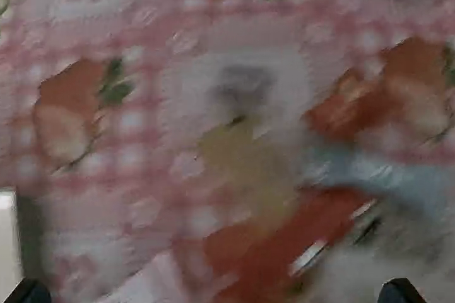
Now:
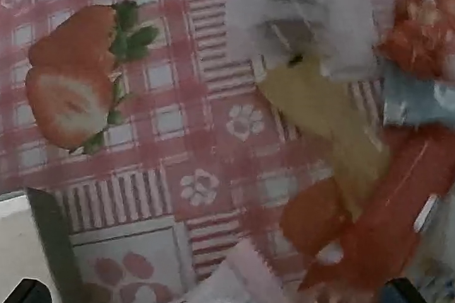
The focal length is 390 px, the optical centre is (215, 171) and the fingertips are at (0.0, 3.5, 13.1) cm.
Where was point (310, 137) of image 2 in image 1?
[234, 185]
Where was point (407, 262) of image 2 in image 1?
[298, 298]
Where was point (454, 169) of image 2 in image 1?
[345, 226]
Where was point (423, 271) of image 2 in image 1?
out of view
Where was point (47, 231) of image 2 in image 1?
[25, 225]
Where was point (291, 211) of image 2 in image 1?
[212, 240]
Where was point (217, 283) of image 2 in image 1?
[138, 281]
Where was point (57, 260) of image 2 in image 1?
[27, 250]
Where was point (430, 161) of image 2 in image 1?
[327, 217]
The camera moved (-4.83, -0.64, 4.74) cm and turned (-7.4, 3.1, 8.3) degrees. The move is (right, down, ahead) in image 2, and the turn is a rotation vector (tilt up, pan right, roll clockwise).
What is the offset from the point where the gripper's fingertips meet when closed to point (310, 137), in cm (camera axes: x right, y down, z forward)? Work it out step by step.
In image 1: (234, 185)
Lens distortion: small
Without the rotation = (234, 185) rotated by (7.4, -3.1, -8.3) degrees = (211, 133)
Shift in x = 211 - 310 = -99 px
Pixels from centre = 211 - 215 = -4 px
Depth = (focal length * move right - pixels from centre * move ahead) / shift = (390 * (-4.83) - (-4) * 4.74) / (-99) = (-1883.7 - (-18.96)) / (-99) = -1864.74 / (-99) = 18.8 cm
Right of the camera = (x - centre x) * depth / focal length = (310 - 215) * 18.8 / 390 = 4.6 cm
Down from the camera = (y - centre y) * depth / focal length = (137 - 171) * 18.8 / 390 = -1.6 cm
From the fingertips = (right, down, depth) - fingertips = (4.6, -1.6, 18.8) - (0.0, 3.5, 13.1) = (4.6, -5.1, 5.7) cm
Between the fingers? no
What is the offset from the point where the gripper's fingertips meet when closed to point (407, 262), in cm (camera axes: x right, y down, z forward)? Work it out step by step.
In image 1: (298, 298)
Lens distortion: too large to triangulate
Depth by eye: about 17.2 cm
Right of the camera: about 9.5 cm
Down from the camera: about 4.5 cm
From the fingertips = (right, down, depth) - fingertips = (9.5, 4.5, 17.2) - (0.0, 3.5, 13.1) = (9.5, 1.0, 4.1) cm
Between the fingers? no
